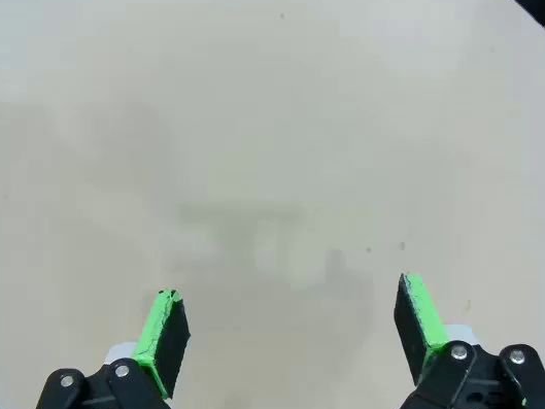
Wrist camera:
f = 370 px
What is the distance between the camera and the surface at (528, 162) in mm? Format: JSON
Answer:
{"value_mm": 299}
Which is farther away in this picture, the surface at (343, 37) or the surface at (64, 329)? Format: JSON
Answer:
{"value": "surface at (343, 37)"}
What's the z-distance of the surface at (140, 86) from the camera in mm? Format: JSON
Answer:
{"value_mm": 265}
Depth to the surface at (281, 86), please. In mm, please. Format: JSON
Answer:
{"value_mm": 279}
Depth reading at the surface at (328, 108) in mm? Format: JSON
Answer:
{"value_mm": 281}
